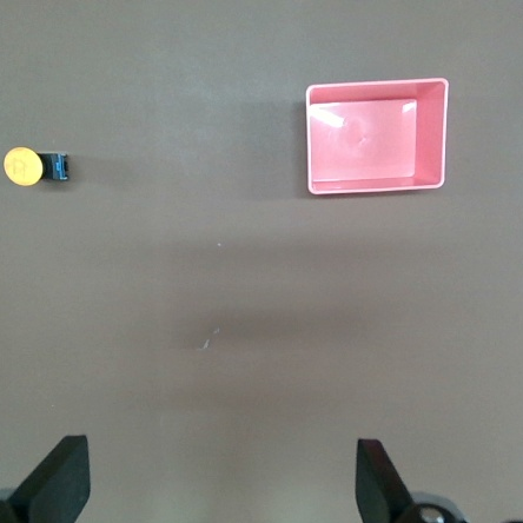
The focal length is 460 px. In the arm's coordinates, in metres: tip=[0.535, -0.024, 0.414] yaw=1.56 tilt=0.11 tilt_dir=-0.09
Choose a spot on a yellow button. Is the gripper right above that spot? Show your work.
Yellow button: pixel (22, 164)
Spot straight below the gripper: (248, 256)
Error right in the picture ≈ -0.230 m
Error up in the picture ≈ 0.113 m
Picture right, in the arm's axes = (cos(yaw), sin(yaw)) = (cos(1.56), sin(1.56)) = (0.011, 1.000)
Picture up, in the arm's axes = (-sin(yaw), cos(yaw)) = (-1.000, 0.011)
Move = error right × picture right + error up × picture up = -0.230 × (0.011, 1.000) + 0.113 × (-1.000, 0.011) = (-0.116, -0.229) m
New position = tip + move = (0.535, -0.024) + (-0.116, -0.229) = (0.419, -0.253) m
Distance to move = √((-0.116)² + (-0.229)²) = 0.257 m
Lined up (within 0.02 m)? 0.257 ≥ 0.02, so no
